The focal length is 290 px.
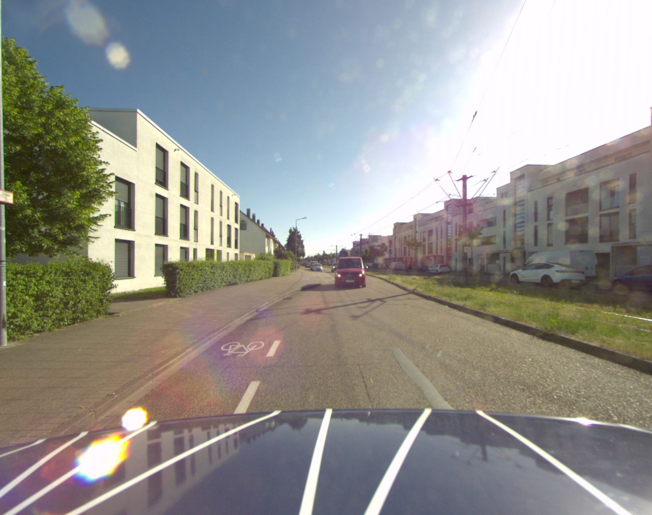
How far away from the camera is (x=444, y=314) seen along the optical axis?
856 centimetres

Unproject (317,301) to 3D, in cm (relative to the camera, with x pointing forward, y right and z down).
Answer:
(1276, -37, 193)

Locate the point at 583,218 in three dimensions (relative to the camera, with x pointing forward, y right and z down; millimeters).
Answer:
(28792, 25478, -3813)

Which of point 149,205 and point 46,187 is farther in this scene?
point 149,205

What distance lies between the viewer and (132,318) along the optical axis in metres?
8.11

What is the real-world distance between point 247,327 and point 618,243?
26969 mm

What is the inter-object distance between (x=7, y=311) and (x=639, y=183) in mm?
35312

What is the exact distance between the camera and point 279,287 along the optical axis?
17.8 metres

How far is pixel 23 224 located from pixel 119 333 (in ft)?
9.59

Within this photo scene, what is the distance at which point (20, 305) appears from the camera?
18.1 ft

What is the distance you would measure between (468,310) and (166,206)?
683 inches

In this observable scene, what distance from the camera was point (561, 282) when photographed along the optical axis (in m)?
16.7

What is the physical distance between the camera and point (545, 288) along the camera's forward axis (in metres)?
16.1

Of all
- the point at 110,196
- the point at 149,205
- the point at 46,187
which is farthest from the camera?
the point at 149,205

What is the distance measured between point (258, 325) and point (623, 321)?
9.59 metres

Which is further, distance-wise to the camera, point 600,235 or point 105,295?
point 600,235

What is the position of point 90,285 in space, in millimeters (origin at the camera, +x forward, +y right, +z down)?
(7199, -5748, 681)

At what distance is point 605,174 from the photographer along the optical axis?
82.8ft

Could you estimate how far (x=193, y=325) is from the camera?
7593 millimetres

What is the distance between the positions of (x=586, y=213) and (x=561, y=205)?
3.06 metres

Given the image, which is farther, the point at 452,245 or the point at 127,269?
the point at 452,245

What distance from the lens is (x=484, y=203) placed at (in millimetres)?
47730

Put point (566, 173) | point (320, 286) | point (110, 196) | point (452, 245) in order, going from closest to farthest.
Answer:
point (110, 196) < point (320, 286) < point (566, 173) < point (452, 245)
